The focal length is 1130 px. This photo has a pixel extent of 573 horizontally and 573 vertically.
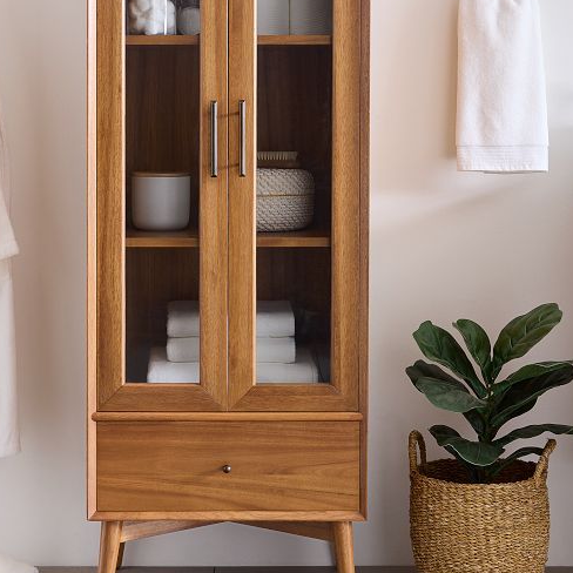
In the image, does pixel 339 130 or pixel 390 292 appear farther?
pixel 390 292

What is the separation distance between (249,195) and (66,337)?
69cm

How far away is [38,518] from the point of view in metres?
2.79

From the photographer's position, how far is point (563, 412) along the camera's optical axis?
9.15 ft

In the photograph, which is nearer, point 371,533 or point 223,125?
point 223,125

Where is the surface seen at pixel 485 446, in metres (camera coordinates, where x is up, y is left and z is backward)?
(-0.35, -0.43, -2.44)

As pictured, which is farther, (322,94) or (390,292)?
(390,292)

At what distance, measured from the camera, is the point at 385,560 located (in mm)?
2811

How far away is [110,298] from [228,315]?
248 millimetres

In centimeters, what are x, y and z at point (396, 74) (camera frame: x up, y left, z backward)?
(51, -26, -268)

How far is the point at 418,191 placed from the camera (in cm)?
272

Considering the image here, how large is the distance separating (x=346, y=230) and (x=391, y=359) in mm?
532

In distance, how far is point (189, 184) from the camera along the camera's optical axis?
235 centimetres

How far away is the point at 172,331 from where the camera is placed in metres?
2.37

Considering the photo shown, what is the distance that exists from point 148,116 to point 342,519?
940mm

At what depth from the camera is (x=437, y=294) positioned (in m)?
2.75

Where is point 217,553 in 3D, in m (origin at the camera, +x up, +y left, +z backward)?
(-0.66, 0.17, -2.80)

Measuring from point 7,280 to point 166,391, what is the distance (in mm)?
502

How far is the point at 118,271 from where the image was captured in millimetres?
2351

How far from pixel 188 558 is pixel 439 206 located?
1.06 metres

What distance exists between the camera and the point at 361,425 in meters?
2.39
